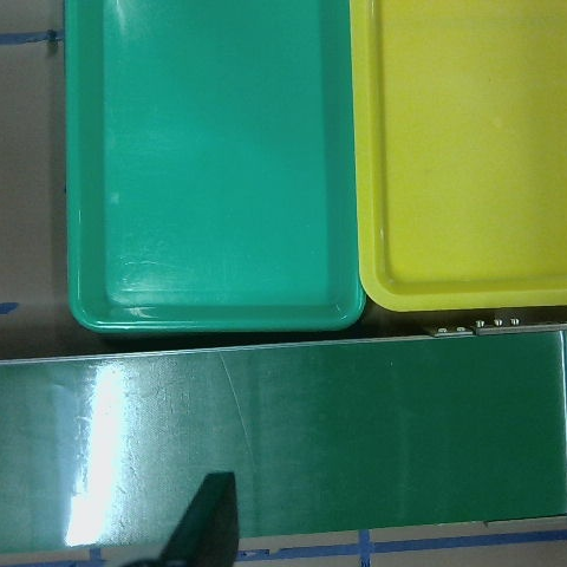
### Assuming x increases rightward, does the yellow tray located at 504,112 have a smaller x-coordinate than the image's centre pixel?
no

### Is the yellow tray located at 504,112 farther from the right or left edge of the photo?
left

